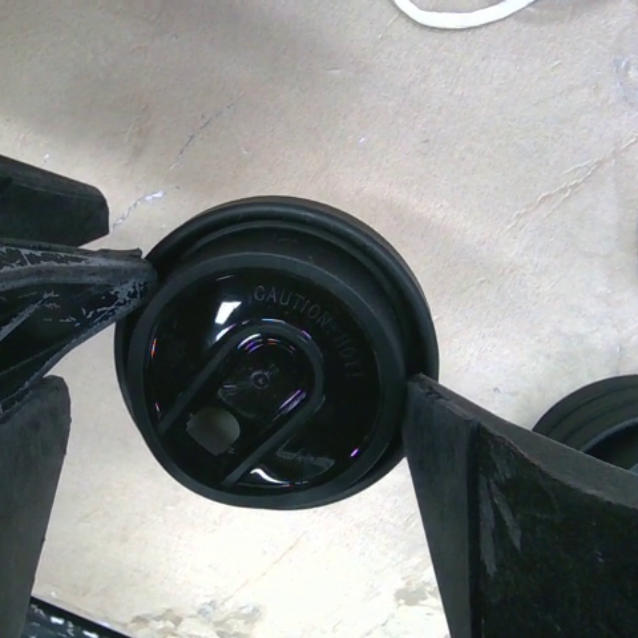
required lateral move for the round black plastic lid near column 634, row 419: right
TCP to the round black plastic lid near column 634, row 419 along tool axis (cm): 3
